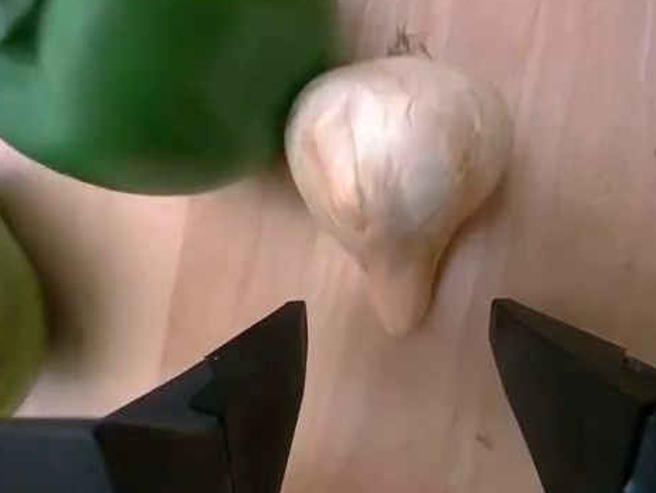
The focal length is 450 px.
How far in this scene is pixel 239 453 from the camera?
0.068 meters

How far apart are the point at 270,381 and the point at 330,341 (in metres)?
0.052

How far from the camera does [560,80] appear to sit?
0.356 ft

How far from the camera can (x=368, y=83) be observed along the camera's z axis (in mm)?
96

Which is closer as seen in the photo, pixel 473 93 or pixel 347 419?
pixel 473 93

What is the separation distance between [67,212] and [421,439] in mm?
145

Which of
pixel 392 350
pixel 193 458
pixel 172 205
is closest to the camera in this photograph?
pixel 193 458

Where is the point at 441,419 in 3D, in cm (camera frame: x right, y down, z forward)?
(3.1, 4.7, 12.0)

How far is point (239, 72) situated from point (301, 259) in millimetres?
60

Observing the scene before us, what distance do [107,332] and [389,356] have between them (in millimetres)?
102

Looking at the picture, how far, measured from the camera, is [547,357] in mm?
76

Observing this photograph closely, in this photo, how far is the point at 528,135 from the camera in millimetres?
111

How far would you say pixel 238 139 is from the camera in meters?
0.099

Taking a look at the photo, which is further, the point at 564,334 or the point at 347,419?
the point at 347,419

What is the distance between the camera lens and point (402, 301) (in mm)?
114

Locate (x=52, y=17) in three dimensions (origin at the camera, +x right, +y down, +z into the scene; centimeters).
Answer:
(-4.1, -3.4, 7.0)

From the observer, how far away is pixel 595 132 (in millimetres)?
106

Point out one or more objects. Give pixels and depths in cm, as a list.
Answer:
- white garlic (400,146): 9.2 cm
